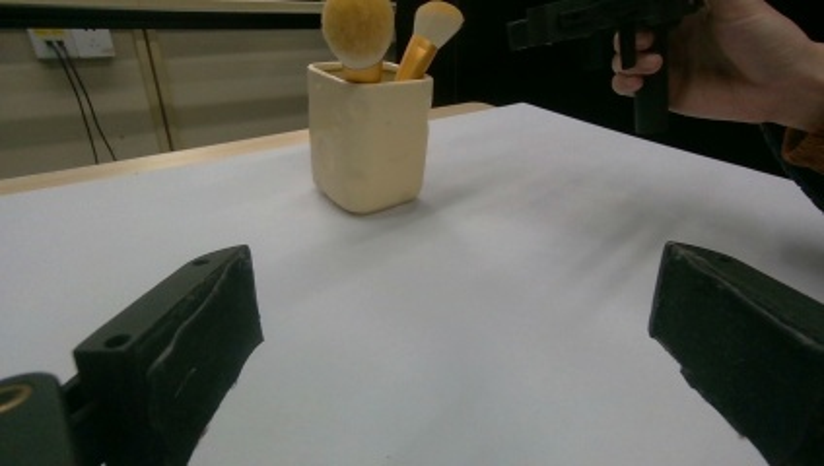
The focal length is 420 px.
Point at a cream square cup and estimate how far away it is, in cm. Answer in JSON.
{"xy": [368, 117], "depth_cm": 30.7}
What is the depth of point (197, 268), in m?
0.076
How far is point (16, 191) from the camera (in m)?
0.379
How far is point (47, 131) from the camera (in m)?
1.148
